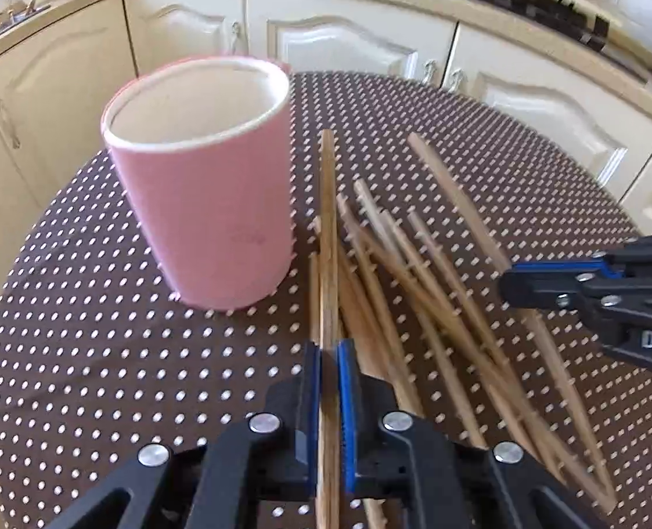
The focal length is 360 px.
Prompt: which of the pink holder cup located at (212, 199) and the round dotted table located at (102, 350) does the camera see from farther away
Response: The round dotted table

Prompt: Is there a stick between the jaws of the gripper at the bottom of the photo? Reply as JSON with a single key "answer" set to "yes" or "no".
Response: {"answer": "yes"}

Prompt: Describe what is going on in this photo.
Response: A black gripper with blue-lined jaws has a thin wooden stick between its fingers, above a brown surface with white dots. More sticks lie in a loose pile beside a pink cup, and part of a second gripper shows at the right edge. Cream-coloured cabinets and a countertop are in the background.

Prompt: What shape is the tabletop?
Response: Round

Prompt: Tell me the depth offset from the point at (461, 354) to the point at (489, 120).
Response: 0.158 meters

